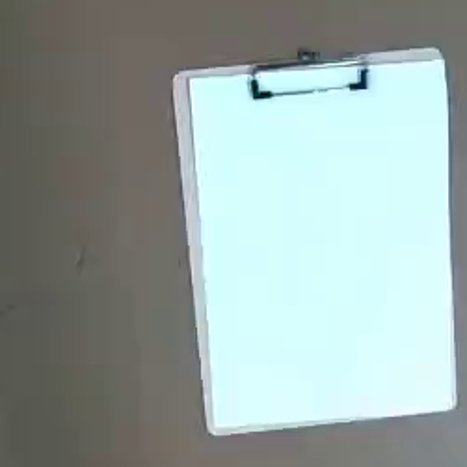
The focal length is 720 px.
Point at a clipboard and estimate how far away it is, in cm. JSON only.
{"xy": [319, 240], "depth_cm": 60.8}
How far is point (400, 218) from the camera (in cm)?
60.7
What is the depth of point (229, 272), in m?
0.611
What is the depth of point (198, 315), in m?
0.616
